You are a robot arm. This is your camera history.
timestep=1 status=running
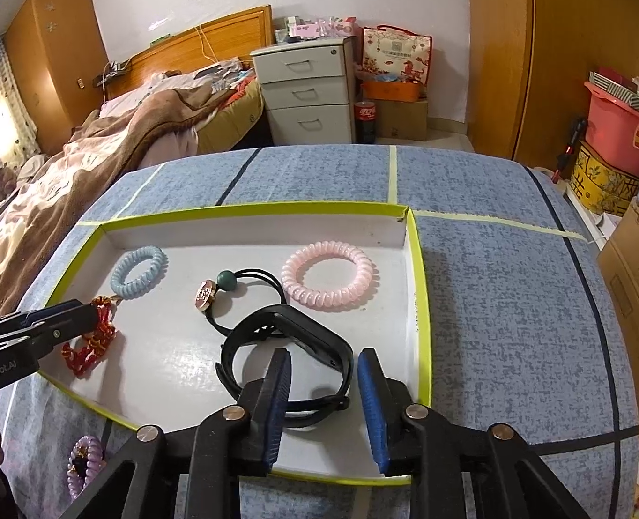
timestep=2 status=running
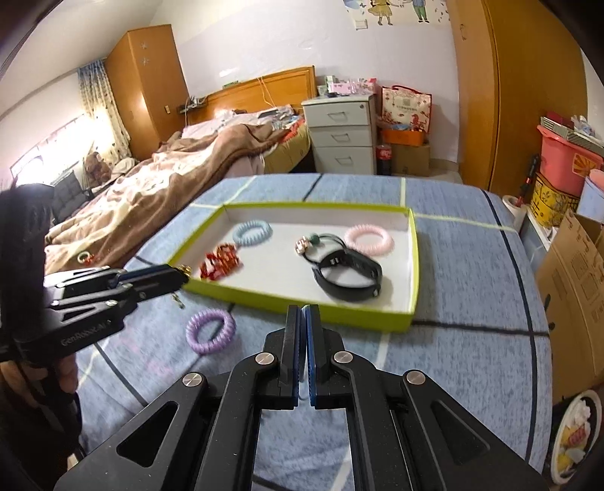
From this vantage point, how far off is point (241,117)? 153 cm.
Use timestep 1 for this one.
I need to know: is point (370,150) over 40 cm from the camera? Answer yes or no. No.
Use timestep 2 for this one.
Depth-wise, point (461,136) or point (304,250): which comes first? Point (304,250).
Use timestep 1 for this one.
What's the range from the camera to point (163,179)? 32 cm.
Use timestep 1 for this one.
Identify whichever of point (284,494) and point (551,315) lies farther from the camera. Point (551,315).
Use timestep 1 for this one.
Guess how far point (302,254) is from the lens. 18 cm.
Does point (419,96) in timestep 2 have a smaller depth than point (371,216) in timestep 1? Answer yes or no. No.
